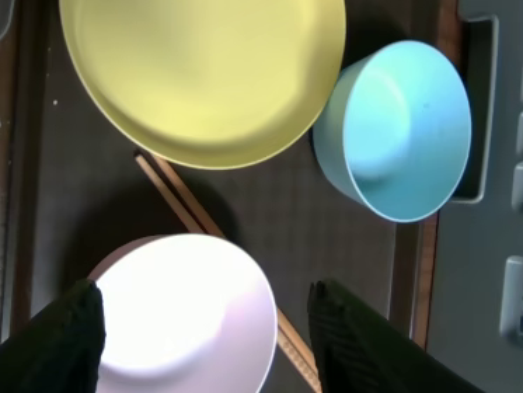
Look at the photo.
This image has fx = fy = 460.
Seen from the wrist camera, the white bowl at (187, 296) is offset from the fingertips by 0.009 meters to the left.
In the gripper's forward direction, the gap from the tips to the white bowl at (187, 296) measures 0.141 meters.
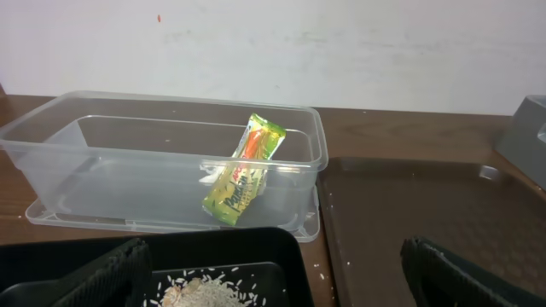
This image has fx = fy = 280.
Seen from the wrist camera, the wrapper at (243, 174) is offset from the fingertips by 0.030 meters to the left.
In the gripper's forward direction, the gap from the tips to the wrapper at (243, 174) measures 0.158 meters.
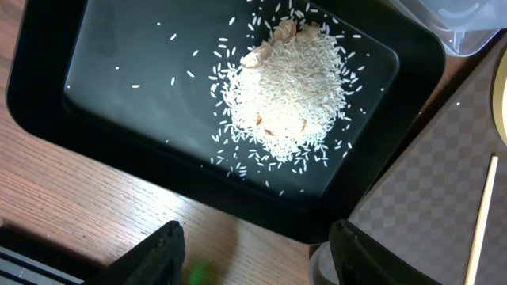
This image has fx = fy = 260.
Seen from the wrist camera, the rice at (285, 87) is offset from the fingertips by 0.025 meters to the right.
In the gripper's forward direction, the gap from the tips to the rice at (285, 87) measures 0.138 meters.
